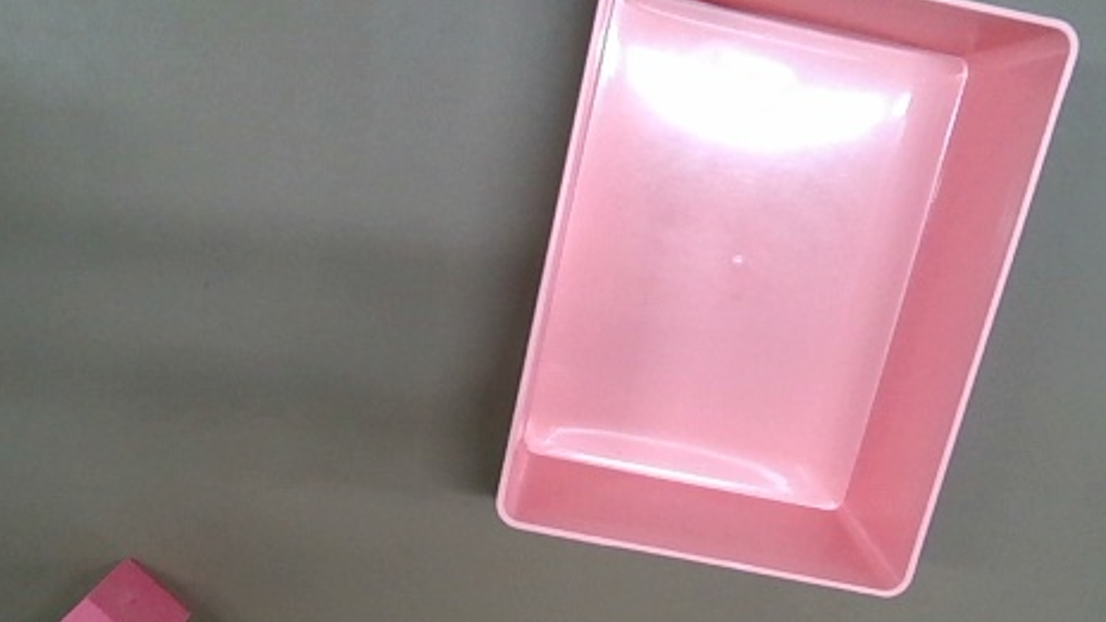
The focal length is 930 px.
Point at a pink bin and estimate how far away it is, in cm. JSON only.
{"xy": [809, 153], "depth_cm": 57.0}
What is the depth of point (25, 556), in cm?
63.7
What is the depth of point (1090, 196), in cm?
57.5
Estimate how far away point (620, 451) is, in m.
0.617
